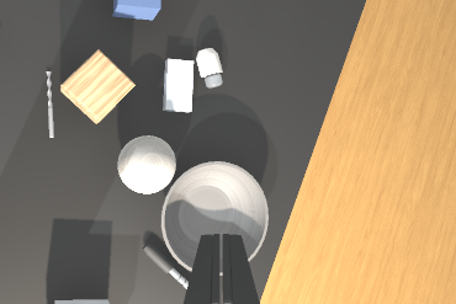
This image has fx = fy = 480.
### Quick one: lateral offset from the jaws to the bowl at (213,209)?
Maybe 7 mm to the left.

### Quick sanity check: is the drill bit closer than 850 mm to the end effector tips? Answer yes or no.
yes

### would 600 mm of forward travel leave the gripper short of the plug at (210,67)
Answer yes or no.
no

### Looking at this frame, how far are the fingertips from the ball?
About 291 mm straight-line.

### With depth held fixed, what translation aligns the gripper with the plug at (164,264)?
It needs 56 mm to the left and 190 mm down.

